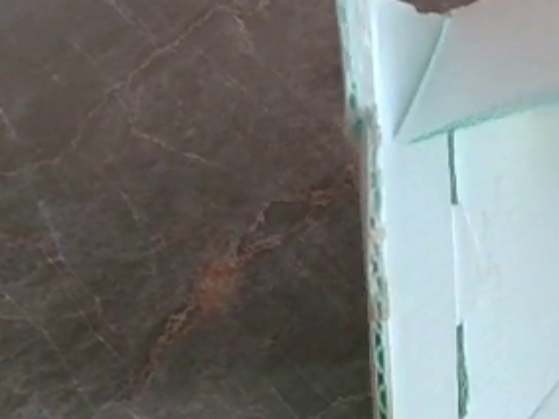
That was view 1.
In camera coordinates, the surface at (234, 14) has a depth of 9 inches.
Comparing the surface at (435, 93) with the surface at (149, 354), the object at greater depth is the surface at (149, 354).
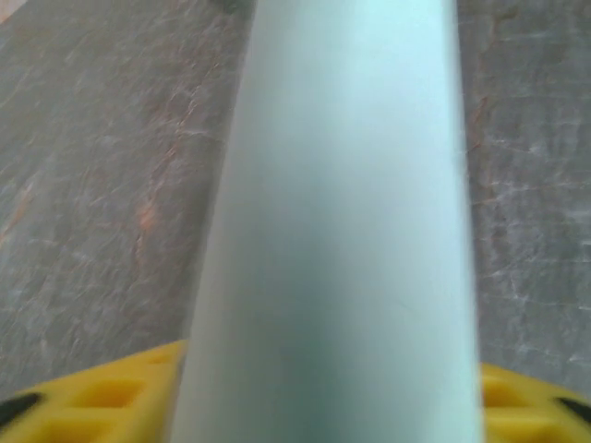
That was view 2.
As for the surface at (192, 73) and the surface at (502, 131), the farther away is the surface at (192, 73).
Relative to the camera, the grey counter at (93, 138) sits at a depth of 10 inches.
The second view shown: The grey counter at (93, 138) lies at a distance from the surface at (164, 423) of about 9 inches.
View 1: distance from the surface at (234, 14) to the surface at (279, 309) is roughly 4 inches
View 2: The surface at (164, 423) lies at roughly 3 inches from the camera.
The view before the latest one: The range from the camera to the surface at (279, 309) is 8 inches.
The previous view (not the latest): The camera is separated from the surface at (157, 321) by 8 inches.
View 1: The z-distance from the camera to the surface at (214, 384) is 8 inches.
